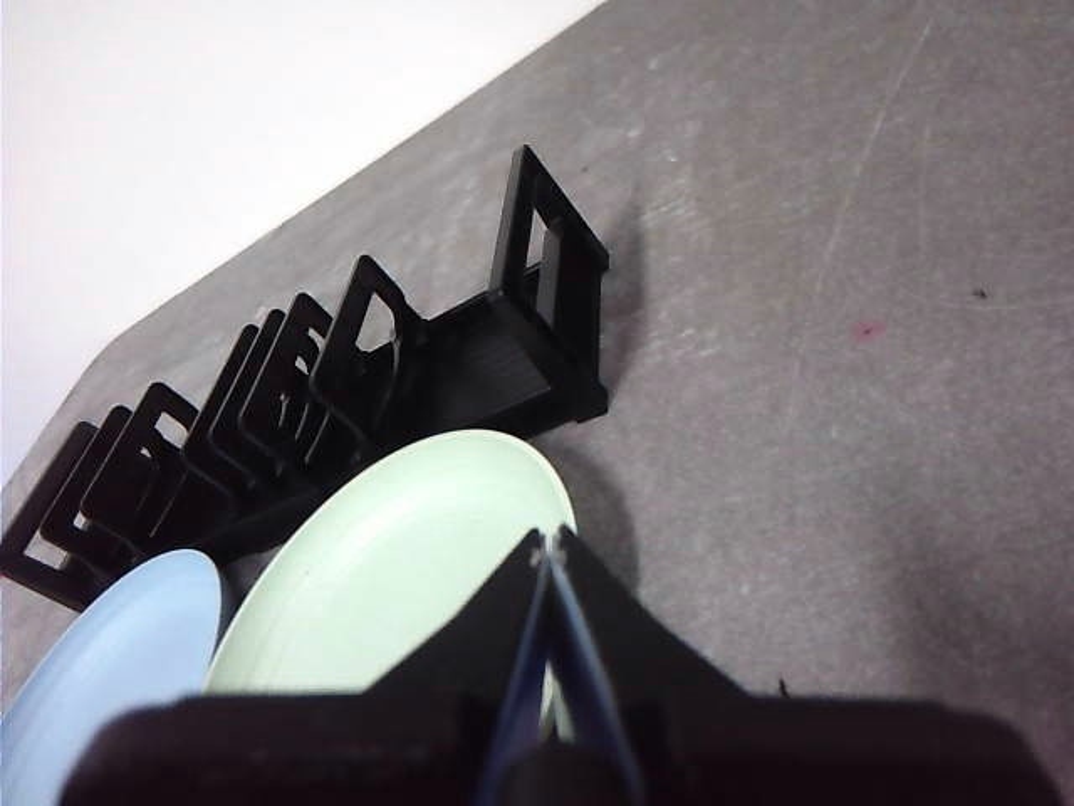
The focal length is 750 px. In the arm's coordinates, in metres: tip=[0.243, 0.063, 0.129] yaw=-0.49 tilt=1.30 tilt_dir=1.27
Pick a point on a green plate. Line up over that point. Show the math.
Green plate: at (403, 565)
Going straight down, the gripper lands at: (790, 792)
Gap right in the picture ≈ -0.145 m
Gap up in the picture ≈ 0.125 m
Picture right, in the arm's axes = (cos(yaw), sin(yaw)) = (cos(-0.49), sin(-0.49)) = (0.882, -0.471)
Picture up, in the arm's axes = (-sin(yaw), cos(yaw)) = (0.471, 0.882)
Move = gap right × picture right + gap up × picture up = -0.145 × (0.882, -0.471) + 0.125 × (0.471, 0.882) = (-0.069, 0.179) m
New position = tip + move = (0.243, 0.063) + (-0.069, 0.179) = (0.174, 0.242) m
Distance to move = √((-0.069)² + 0.179²) = 0.192 m
Lined up already (within 0.02 m)? 0.192 ≥ 0.02, so no
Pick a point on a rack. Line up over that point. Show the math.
Rack: at (422, 360)
Going straight down, the gripper lands at: (790, 792)
Gap right in the picture ≈ -0.151 m
Gap up in the picture ≈ 0.268 m
Picture right, in the arm's axes = (cos(yaw), sin(yaw)) = (cos(-0.49), sin(-0.49)) = (0.882, -0.471)
Picture up, in the arm's axes = (-sin(yaw), cos(yaw)) = (0.471, 0.882)
Move = gap right × picture right + gap up × picture up = -0.151 × (0.882, -0.471) + 0.268 × (0.471, 0.882) = (-0.007, 0.307) m
New position = tip + move = (0.243, 0.063) + (-0.007, 0.307) = (0.236, 0.370) m
Distance to move = √((-0.007)² + 0.307²) = 0.307 m
Lined up already (within 0.02 m)? 0.307 ≥ 0.02, so no
